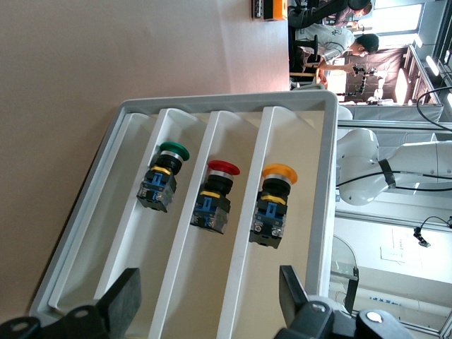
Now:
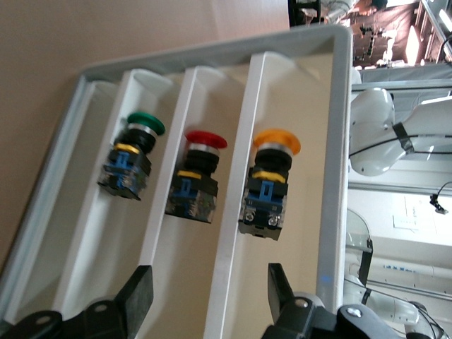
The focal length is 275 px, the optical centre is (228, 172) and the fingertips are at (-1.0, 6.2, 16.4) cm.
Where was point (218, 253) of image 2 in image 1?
[233, 254]
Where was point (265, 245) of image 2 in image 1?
[266, 252]
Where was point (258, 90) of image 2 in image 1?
[268, 134]
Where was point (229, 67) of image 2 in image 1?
[244, 112]
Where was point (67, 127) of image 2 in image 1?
[108, 149]
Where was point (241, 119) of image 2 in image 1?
[254, 154]
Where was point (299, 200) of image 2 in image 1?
[295, 218]
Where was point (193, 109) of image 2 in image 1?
[214, 143]
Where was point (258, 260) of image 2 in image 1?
[261, 265]
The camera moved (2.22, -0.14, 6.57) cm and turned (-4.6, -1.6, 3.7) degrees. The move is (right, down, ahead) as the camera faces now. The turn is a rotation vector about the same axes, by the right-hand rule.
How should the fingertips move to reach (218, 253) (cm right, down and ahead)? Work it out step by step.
Match in image 1: (233, 254)
Lens distortion: small
With the camera's turn undone = (233, 254) rotated by (4.6, 1.6, -3.7) degrees = (245, 230)
Shift in x = 245 - 218 = 27 px
Pixels from centre = 245 - 228 = 17 px
Depth = (focal length * move right - pixels from centre * move ahead) / shift = (275 * 2.22 - 17 * 6.57) / 27 = (610.5 - 111.69) / 27 = 498.81 / 27 = 18.5 cm
Right of the camera = (x - centre x) * depth / focal length = (218 - 228) * 18.5 / 275 = -0.7 cm
Down from the camera = (y - centre y) * depth / focal length = (253 - 172) * 18.5 / 275 = 5.4 cm
From the fingertips = (right, down, depth) - fingertips = (-0.7, 5.4, 18.5) - (-1.0, 6.2, 16.4) = (0.3, -0.8, 2.1) cm
Would closing now pinch that exact spot? no
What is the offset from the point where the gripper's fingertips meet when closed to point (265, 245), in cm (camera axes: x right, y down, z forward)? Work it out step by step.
Match in image 1: (266, 252)
Lens distortion: small
With the camera's turn undone = (266, 252) rotated by (4.6, 1.6, -3.7) degrees = (277, 226)
Shift in y = 226 - 245 = -19 px
Pixels from centre = 226 - 172 = 54 px
Depth = (focal length * move down - pixels from centre * move ahead) / shift = (275 * (-0.14) - 54 * 6.57) / (-19) = (-38.5 - 354.78) / (-19) = -393.28 / (-19) = 20.7 cm
Right of the camera = (x - centre x) * depth / focal length = (265 - 228) * 20.7 / 275 = 2.8 cm
Down from the camera = (y - centre y) * depth / focal length = (245 - 172) * 20.7 / 275 = 5.5 cm
From the fingertips = (right, down, depth) - fingertips = (2.8, 5.5, 20.7) - (-1.0, 6.2, 16.4) = (3.8, -0.7, 4.3) cm
Would closing now pinch that exact spot? no
